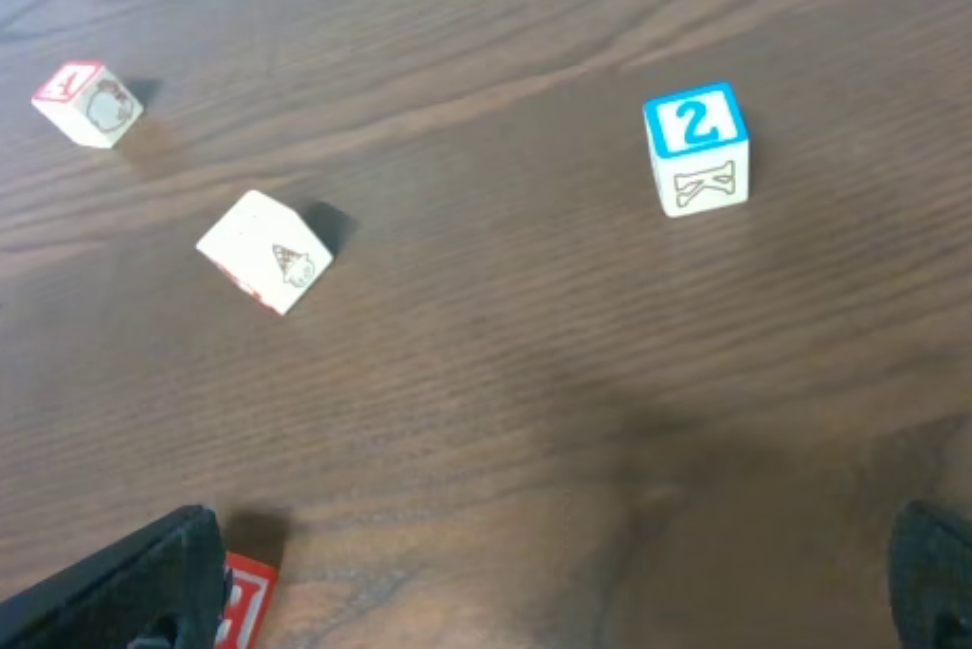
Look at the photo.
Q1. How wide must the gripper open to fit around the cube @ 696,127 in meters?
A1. 0.031 meters

